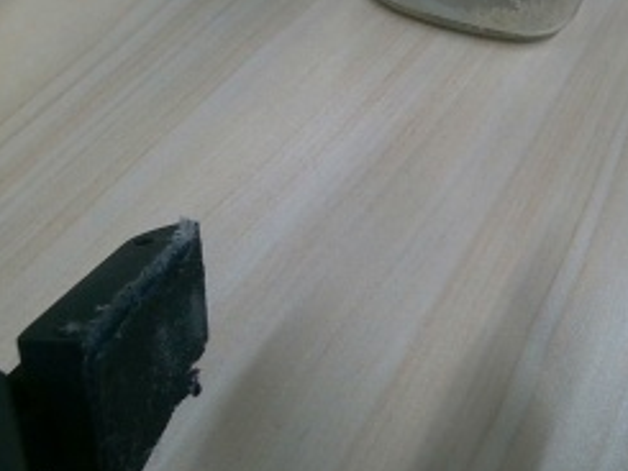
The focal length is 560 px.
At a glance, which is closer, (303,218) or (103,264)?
(103,264)

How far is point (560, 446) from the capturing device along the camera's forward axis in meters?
0.112

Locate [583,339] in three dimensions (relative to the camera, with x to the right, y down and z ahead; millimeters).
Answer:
(62, 24, 122)

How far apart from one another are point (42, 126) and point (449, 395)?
0.123 metres

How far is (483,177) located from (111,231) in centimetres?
9.4

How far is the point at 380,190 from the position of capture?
142 mm

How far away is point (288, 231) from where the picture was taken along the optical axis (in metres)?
0.137

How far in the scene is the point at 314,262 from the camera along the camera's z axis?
0.435ft

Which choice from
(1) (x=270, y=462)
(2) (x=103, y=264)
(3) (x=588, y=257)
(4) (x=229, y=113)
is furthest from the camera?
(4) (x=229, y=113)

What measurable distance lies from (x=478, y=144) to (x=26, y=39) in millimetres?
133

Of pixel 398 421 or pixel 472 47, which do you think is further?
pixel 472 47

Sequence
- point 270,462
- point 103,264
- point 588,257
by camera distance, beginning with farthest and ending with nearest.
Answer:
point 588,257
point 270,462
point 103,264

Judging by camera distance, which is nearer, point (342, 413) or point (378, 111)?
point (342, 413)

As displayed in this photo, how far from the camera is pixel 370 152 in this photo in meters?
0.148

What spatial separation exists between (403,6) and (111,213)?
0.108 metres

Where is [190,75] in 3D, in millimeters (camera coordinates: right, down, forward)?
(-34, -46, 161)

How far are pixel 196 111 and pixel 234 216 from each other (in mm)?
35

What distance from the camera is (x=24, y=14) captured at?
172 mm

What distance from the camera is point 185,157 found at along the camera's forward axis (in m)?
0.147

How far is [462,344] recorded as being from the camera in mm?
123

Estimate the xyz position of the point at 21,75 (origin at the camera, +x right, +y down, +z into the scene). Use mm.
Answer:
(-80, -44, 160)

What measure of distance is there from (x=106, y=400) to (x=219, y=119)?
0.324 feet

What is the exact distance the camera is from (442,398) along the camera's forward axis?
4.61 inches
